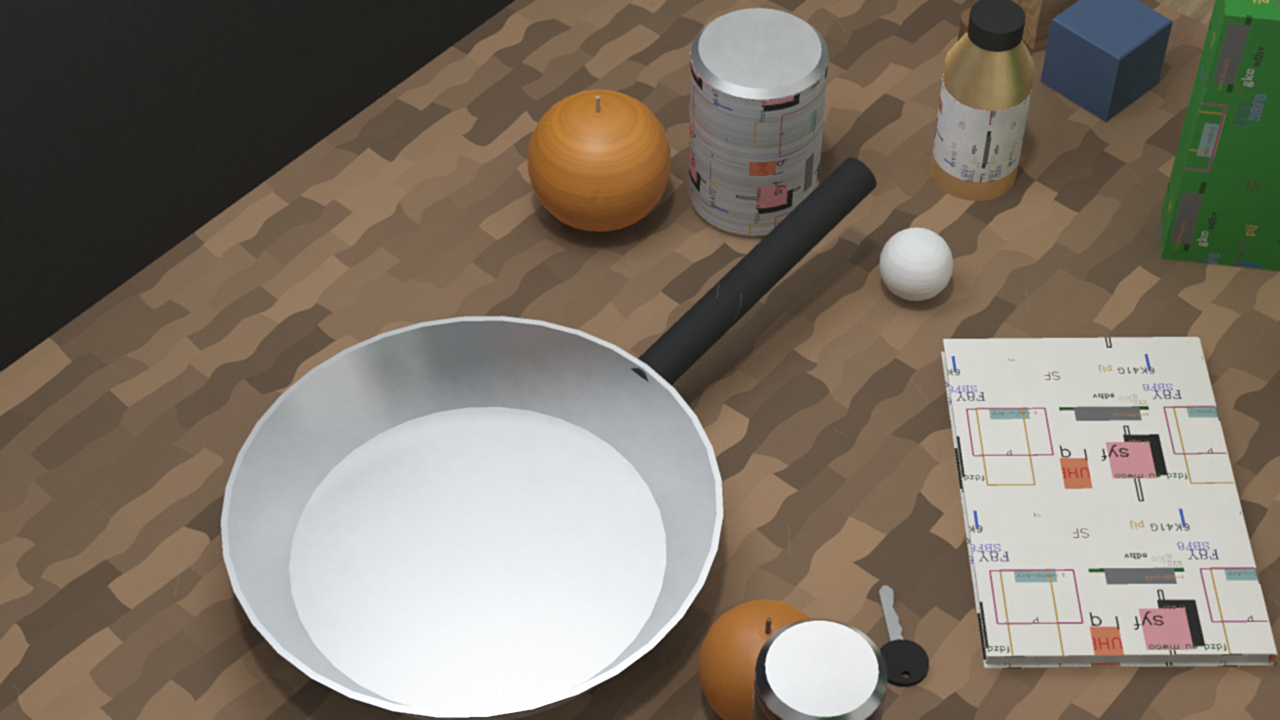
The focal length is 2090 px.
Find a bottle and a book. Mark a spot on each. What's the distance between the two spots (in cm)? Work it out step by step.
Bottle: at (983, 104), depth ~ 114.5 cm
Book: at (1101, 506), depth ~ 104.2 cm
Gap in the image plane ~ 21.7 cm
Depth gap = 114.5 - 104.2 = 10.3 cm
Distance = sqrt(gap in the image plane**2 + depth gap**2) = sqrt(21.7**2 + 10.3**2) = 24.0 cm
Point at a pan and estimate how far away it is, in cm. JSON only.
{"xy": [492, 499], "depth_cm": 105.5}
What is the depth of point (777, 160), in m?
1.135
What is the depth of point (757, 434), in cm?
108.7
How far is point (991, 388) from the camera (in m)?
1.093
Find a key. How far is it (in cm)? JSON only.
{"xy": [900, 648], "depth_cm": 99.6}
